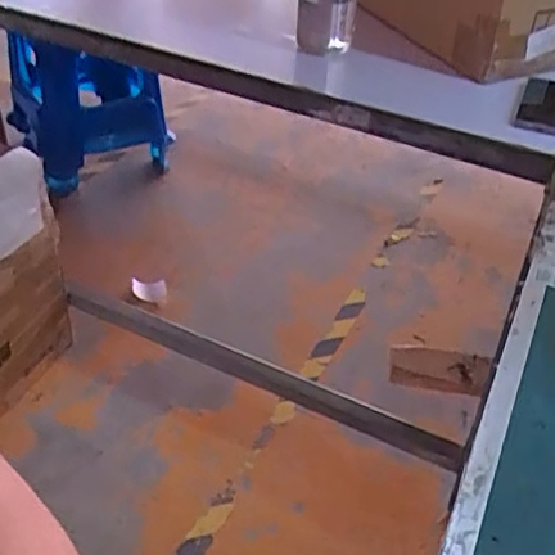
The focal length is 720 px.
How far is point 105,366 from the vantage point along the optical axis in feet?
5.19

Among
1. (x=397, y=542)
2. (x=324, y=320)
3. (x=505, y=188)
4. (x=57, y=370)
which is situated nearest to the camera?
(x=397, y=542)

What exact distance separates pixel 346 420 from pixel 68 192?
115.1 centimetres

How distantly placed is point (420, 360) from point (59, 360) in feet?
2.56

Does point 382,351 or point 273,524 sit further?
point 382,351

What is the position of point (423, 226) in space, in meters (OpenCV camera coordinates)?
(0.413, -0.144, 2.025)

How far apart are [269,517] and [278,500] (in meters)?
0.04

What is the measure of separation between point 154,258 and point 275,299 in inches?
15.97

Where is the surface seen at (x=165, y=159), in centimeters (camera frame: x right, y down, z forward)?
(-34.3, -36.0, 221.7)

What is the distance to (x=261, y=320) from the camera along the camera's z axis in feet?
5.92

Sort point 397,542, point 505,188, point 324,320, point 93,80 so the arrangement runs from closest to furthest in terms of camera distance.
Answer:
point 397,542
point 324,320
point 505,188
point 93,80

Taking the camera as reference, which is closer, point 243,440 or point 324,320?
point 243,440

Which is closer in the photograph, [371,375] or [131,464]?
[131,464]

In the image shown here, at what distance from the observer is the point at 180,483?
4.541ft

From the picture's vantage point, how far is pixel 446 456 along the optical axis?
129.8cm

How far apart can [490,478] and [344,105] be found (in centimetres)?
58.3

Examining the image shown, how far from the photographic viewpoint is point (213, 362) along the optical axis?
1.48m

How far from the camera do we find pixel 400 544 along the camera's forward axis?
1267mm

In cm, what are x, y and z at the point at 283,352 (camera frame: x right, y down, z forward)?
(1.4, 17.7, 171.9)

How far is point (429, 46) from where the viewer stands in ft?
3.68

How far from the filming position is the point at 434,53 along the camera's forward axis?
113.1cm

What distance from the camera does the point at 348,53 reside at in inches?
41.96

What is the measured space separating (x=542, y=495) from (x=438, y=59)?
0.74 meters
